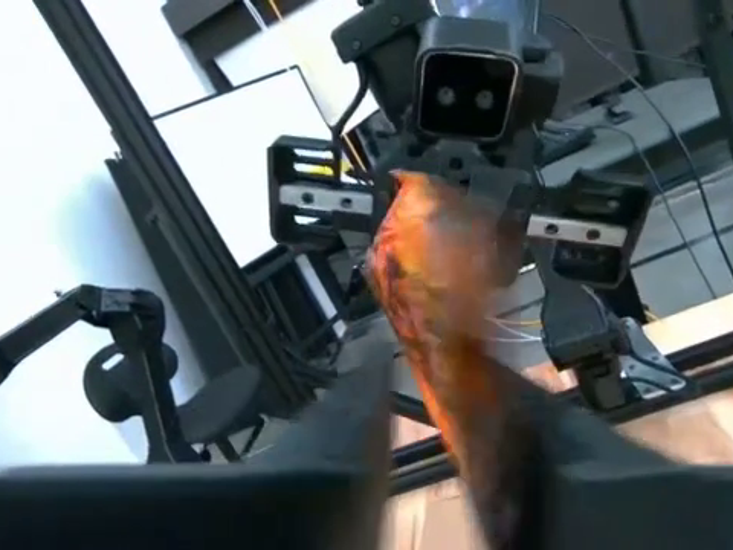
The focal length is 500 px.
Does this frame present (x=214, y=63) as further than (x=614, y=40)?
Yes

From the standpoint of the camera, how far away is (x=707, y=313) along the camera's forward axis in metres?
0.68

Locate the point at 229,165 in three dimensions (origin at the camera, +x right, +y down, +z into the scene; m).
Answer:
(-0.859, -0.688, 3.113)

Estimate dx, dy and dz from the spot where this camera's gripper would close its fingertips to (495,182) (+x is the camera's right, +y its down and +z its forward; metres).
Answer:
(0.044, -0.060, 0.110)

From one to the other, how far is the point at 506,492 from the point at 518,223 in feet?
0.53

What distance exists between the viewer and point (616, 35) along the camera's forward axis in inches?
50.04

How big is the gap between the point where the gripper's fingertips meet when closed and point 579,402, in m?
0.61

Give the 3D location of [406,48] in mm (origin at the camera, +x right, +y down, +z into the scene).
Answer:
(23, -129, 277)

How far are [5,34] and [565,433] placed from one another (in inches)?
119.33

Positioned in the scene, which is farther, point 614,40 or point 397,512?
point 614,40

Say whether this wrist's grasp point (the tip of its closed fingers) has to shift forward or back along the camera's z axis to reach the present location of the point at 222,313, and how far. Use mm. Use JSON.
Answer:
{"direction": "forward", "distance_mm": 464}

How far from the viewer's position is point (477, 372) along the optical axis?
9.3 centimetres

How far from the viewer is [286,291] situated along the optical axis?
3.21 metres

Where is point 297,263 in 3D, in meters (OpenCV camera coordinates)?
(-0.469, -0.078, 3.351)

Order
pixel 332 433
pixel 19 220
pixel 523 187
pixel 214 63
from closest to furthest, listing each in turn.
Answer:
pixel 332 433 < pixel 523 187 < pixel 19 220 < pixel 214 63

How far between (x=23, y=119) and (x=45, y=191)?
1.126ft

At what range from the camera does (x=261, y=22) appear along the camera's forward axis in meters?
3.37

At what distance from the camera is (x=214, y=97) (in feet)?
10.13

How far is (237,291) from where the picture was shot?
56.8 centimetres

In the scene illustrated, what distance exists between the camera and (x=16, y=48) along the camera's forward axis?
2.33 metres

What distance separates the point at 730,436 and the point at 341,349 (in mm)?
2902

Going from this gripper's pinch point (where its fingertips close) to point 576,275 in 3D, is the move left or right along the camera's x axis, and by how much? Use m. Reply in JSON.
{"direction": "right", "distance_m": 0.094}

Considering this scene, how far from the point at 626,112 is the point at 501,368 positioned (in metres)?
1.15

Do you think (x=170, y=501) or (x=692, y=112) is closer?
(x=170, y=501)

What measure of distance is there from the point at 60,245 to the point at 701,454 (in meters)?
2.57

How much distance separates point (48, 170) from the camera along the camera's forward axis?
2351 mm

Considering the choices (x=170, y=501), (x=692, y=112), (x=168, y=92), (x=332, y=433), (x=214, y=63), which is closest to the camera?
(x=170, y=501)
